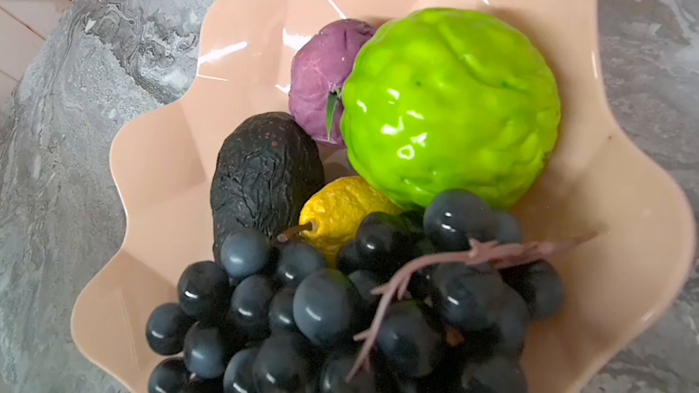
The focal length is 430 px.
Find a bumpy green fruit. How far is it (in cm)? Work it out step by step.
Pixel: (450, 95)
Opposite edges: (345, 107), (559, 109)
Size in the image = sqrt((559 - 345)^2 + (109 - 107)^2) = 214 px
True size ≈ 7.0 cm
Depth = focal length * true size / size in the image = 430 * 7.0 / 214 = 14.1 cm
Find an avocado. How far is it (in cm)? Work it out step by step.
Pixel: (267, 178)
Opposite edges: (210, 194), (319, 158)
Size in the image = sqrt((319 - 210)^2 + (194 - 158)^2) = 115 px
True size ≈ 5.5 cm
Depth = focal length * true size / size in the image = 430 * 5.5 / 115 = 20.6 cm
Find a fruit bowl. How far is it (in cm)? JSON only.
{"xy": [603, 191], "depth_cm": 12.8}
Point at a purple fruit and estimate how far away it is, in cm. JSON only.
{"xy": [323, 64], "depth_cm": 19.1}
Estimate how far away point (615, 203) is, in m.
0.122
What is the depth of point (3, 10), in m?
0.593
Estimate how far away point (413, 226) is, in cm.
14.3
